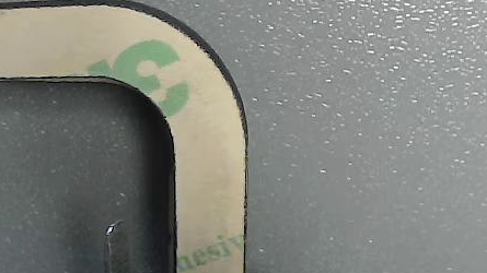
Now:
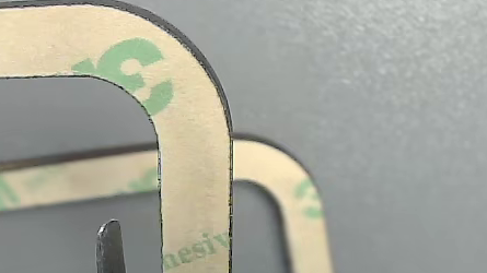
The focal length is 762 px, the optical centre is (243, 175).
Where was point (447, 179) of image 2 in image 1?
[453, 165]
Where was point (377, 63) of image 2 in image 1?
out of view
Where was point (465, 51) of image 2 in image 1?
out of view
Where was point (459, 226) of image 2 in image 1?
[454, 240]
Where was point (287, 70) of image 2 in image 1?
out of view
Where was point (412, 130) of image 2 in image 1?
[415, 75]
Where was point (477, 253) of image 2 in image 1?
out of view
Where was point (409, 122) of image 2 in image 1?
[414, 62]
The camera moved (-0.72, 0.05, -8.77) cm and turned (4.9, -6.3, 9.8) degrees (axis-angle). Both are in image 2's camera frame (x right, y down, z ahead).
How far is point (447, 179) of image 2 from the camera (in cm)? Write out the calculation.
Match in image 1: (453, 165)
Lens distortion: too large to triangulate
Depth by eye ≈ 21.6 cm
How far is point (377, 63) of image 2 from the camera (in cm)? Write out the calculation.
Match in image 1: out of view, so can't triangulate
Depth by eye ≈ 20.6 cm
